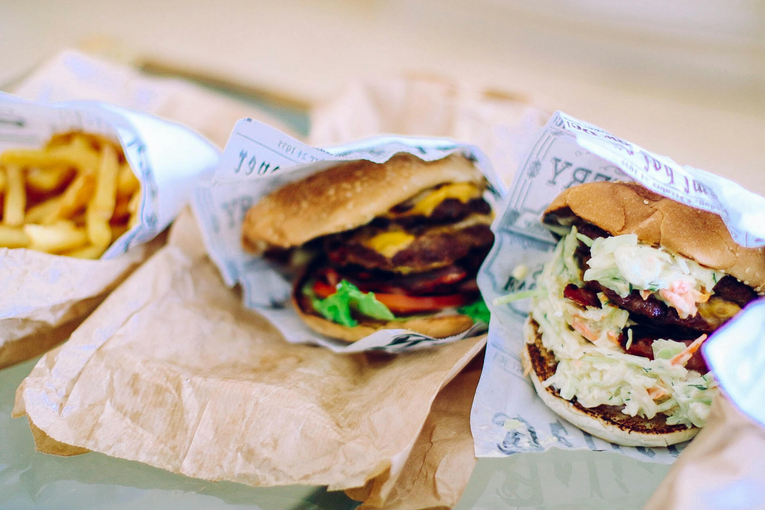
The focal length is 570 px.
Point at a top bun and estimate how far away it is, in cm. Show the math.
Position in the image: (346, 197)
Edge pixels: (242, 229), (470, 160)
Size in the image = sqrt((470 - 242)^2 + (229 - 160)^2) = 238 px
Actual size: about 12.0 cm
Distance from the camera = focal length * actual size / size in the image = 570 * 12.0 / 238 = 28.7 cm
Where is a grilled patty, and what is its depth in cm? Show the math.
Position in the image: (658, 310)
Edge pixels: (566, 286), (722, 324)
Size in the image = sqrt((722 - 566)^2 + (324 - 286)^2) = 161 px
Actual size: about 6.3 cm
Distance from the camera = focal length * actual size / size in the image = 570 * 6.3 / 161 = 22.3 cm
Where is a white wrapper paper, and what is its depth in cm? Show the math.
Position in the image: (275, 169)
Edge pixels: (195, 208), (502, 194)
Size in the image = sqrt((502 - 195)^2 + (208 - 194)^2) = 307 px
Actual size: about 16.4 cm
Distance from the camera = focal length * actual size / size in the image = 570 * 16.4 / 307 = 30.4 cm
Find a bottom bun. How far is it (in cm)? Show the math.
Position in the image: (372, 326)
Edge pixels: (300, 317), (471, 325)
Size in the image = sqrt((471 - 300)^2 + (325 - 317)^2) = 171 px
Actual size: about 8.4 cm
Distance from the camera = focal length * actual size / size in the image = 570 * 8.4 / 171 = 28.0 cm
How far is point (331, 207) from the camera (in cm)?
28.2
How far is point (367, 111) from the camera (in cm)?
42.3
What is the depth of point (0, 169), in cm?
30.6
